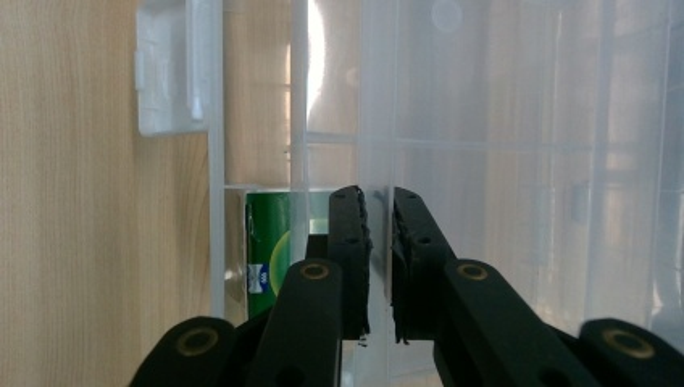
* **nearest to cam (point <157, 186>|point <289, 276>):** point <289, 276>
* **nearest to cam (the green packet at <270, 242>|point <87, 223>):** the green packet at <270, 242>
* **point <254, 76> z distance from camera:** 254 millimeters
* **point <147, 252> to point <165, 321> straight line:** 50 millimeters
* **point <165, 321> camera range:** 239 millimeters
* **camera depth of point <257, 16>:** 253 millimeters
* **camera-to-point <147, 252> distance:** 234 millimeters
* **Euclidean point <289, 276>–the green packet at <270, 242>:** 115 millimeters
